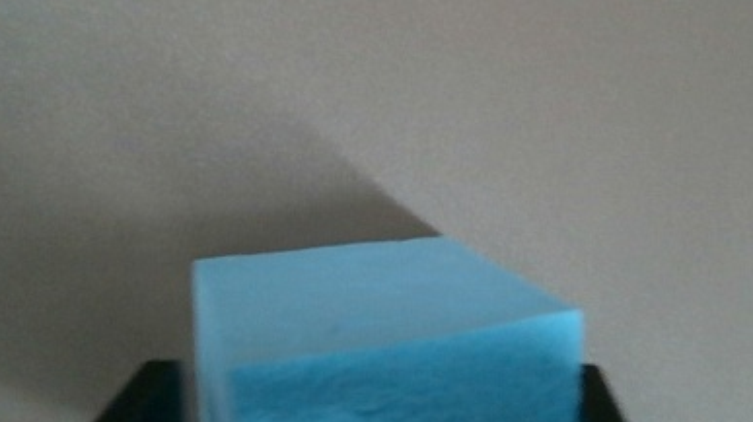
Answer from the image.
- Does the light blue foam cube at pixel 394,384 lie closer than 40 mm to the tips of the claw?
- no
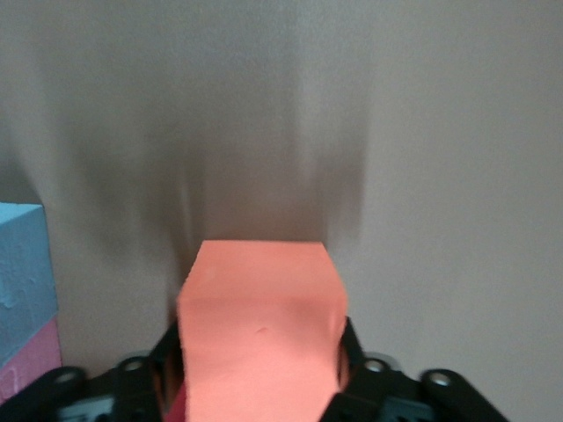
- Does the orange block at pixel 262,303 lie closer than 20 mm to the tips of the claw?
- no
